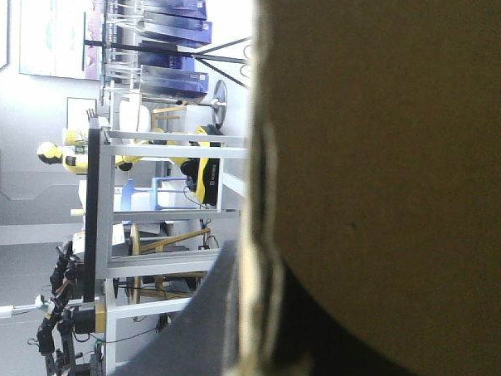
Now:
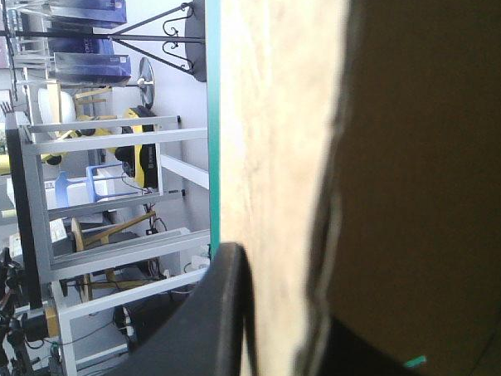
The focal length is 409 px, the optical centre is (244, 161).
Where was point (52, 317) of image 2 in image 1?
[101, 313]
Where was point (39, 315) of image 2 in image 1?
[89, 309]
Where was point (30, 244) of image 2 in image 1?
[92, 239]
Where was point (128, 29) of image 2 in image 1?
[211, 50]
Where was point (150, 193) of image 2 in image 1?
[207, 209]
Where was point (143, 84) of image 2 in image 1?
[216, 104]
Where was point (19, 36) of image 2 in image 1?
[112, 47]
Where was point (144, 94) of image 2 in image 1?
[216, 114]
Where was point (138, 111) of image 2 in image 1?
[208, 129]
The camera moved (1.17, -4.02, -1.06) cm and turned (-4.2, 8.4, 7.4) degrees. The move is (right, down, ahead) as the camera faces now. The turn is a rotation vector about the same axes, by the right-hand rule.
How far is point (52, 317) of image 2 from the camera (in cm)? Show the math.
In image 1: (101, 313)
Lens distortion: small
With the camera's turn undone = (101, 313) rotated by (4.2, -8.4, -7.4) degrees = (55, 309)
Parallax in y = 309 − 317 = -8 px, too small to triangulate
Depth by eye ≈ 204.9 cm
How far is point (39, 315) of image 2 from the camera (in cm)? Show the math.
In image 1: (89, 309)
Lens distortion: small
With the camera's turn undone = (89, 309) rotated by (4.2, -8.4, -7.4) degrees = (41, 308)
Parallax in y = 308 − 315 = -7 px, too small to triangulate
Depth by eye ≈ 204.9 cm
